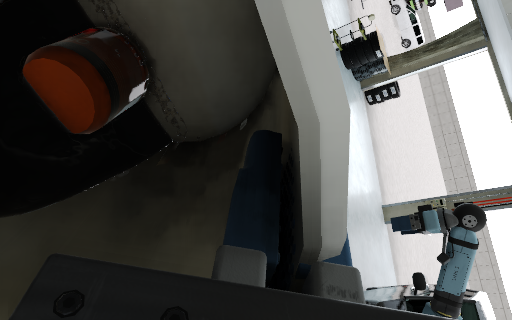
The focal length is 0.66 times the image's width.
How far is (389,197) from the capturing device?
962.7 centimetres

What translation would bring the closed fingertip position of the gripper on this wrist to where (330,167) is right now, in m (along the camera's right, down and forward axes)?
(0.007, -0.003, -0.062)

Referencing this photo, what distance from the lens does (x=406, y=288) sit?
4837 millimetres

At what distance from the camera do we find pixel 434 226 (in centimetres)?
89.8

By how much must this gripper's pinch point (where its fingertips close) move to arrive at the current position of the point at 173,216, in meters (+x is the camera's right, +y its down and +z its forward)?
(-0.065, 0.034, 0.105)

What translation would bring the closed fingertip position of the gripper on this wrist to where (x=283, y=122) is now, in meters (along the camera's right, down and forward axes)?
(0.005, -0.023, 0.029)

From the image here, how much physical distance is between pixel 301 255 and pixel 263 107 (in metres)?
0.210

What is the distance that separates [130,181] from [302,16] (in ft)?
0.813

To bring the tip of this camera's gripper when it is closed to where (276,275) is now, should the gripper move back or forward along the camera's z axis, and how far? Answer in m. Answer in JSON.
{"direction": "back", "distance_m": 0.028}

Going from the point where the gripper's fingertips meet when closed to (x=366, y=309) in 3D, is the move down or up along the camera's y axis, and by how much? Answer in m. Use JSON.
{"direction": "down", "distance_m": 0.024}

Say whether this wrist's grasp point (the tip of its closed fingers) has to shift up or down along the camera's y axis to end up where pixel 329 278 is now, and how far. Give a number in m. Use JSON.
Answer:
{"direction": "down", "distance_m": 0.021}

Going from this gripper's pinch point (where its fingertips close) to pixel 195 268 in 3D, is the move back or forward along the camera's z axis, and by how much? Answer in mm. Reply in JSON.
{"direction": "forward", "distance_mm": 49}

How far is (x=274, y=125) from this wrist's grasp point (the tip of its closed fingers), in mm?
78

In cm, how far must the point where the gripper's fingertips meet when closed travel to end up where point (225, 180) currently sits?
11.4

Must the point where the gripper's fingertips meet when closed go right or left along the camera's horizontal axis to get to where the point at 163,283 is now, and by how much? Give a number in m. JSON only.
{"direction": "left", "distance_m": 0.025}

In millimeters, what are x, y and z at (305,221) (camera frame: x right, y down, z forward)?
(11, 13, 74)

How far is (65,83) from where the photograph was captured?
232mm

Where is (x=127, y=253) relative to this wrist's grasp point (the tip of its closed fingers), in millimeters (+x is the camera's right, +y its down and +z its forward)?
(-88, 53, 83)

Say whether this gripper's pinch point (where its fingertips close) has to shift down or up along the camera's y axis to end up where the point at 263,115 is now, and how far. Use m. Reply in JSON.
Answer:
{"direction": "up", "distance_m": 0.039}
